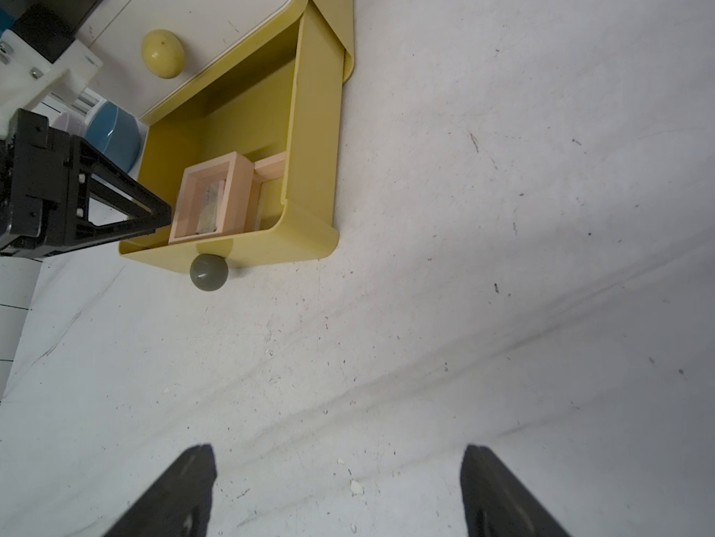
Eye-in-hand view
How far is the yellow knob in front of your fingers, counting only the gripper's forward direction, in centimeters? Tell me briefly. Answer: Around 21.8 centimeters forward.
Along the gripper's own up/down axis, how far is the yellow knob from the gripper's pointing line, in centimeters? Tell me briefly. Answer: 10.4 centimeters up in the tool frame.
Which way, and how far, should the hand shift sideways to be centered on the yellow knob, in centimeters? Tell me briefly. Answer: About 12.3 centimeters to the left, I think.
